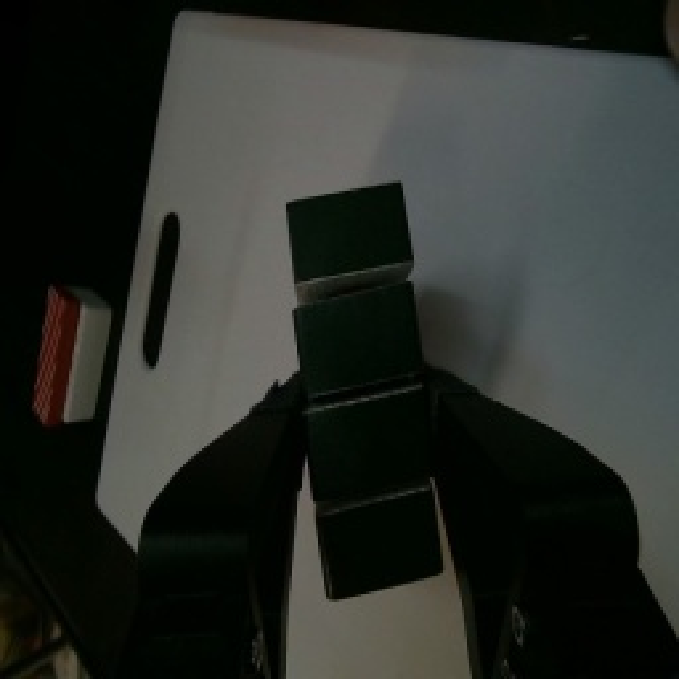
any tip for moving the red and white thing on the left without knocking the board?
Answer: lift it straight up, away from the board
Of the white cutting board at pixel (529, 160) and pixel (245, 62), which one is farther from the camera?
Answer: pixel (245, 62)
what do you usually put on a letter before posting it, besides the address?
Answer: a postage stamp
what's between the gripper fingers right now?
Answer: a row of dark green blocks
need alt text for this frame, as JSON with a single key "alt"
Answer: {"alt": "Dim view of a gripper and a row of dark green blocks above a pale board with a handle slot"}
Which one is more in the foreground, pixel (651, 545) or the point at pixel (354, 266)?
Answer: point at pixel (354, 266)
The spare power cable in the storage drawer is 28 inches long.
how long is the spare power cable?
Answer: 28 inches
